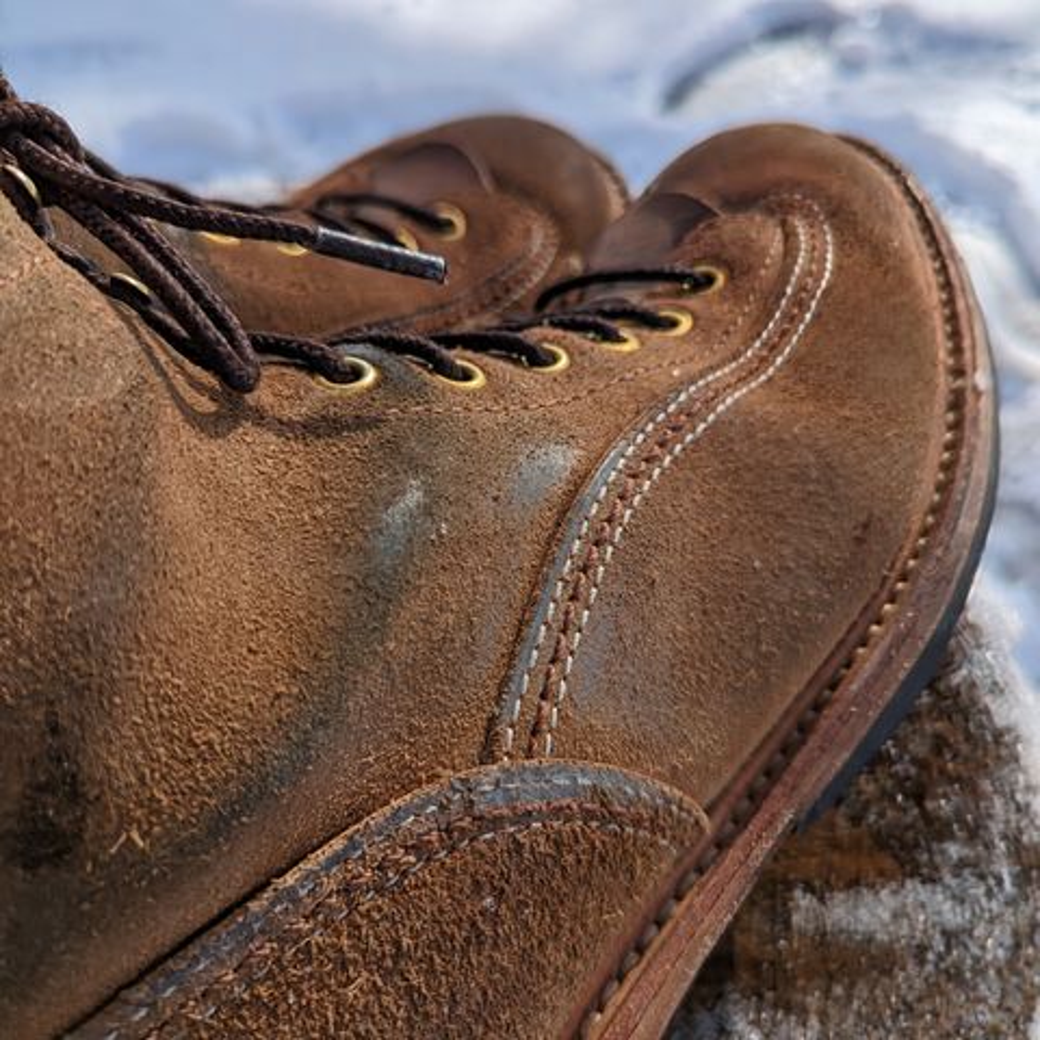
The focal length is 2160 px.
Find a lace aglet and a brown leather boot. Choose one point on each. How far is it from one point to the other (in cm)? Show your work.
Lace aglet: pixel (380, 254), depth ≈ 34.5 cm
Brown leather boot: pixel (432, 206), depth ≈ 49.5 cm
Gap across the image ≈ 2.9 cm
Depth gap = 49.5 − 34.5 = 15.0 cm
Straight-line distance = √(gap across the image² + depth gap²) = √(2.9² + 15.0²) = 15.3 cm
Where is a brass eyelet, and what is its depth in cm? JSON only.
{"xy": [354, 384], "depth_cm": 33.6}
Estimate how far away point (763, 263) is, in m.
0.409
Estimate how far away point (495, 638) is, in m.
0.329
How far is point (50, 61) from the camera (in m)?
0.594
